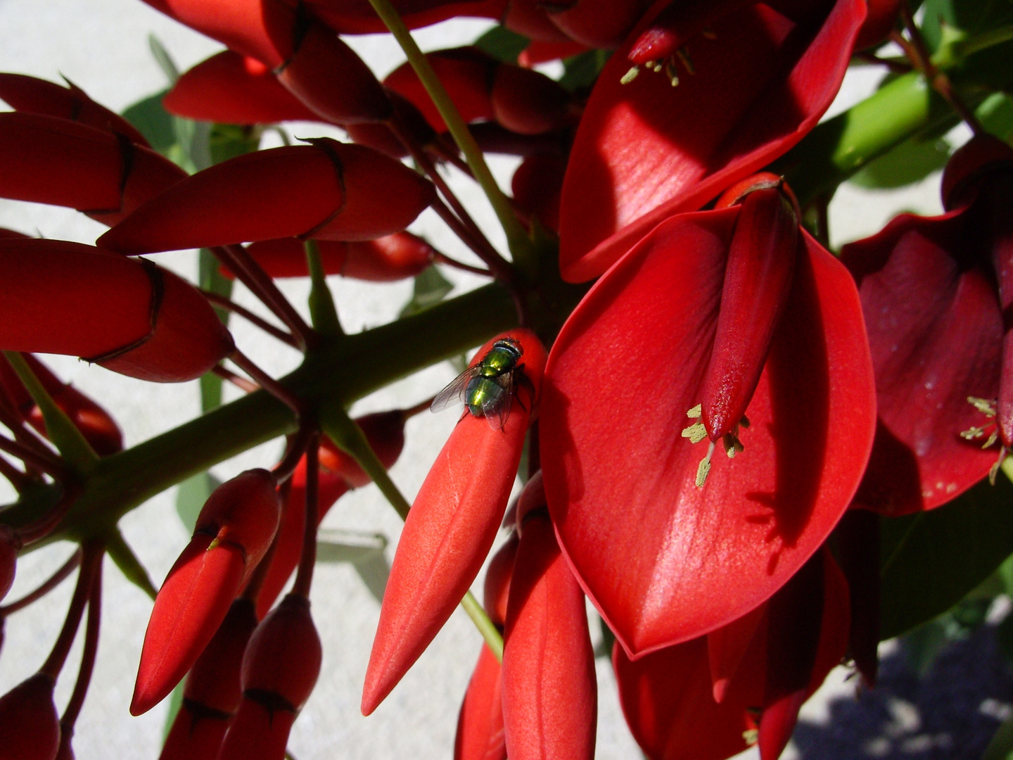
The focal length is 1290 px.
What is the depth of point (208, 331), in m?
0.141
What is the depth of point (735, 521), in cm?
13.2
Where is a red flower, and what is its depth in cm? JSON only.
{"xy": [736, 378], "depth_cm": 12.5}
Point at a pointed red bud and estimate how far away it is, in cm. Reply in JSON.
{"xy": [453, 524], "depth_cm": 12.8}
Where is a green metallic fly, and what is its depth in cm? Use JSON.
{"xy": [488, 384], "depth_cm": 13.0}
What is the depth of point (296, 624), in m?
0.149
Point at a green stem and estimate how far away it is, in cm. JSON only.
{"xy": [399, 502], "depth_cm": 15.9}
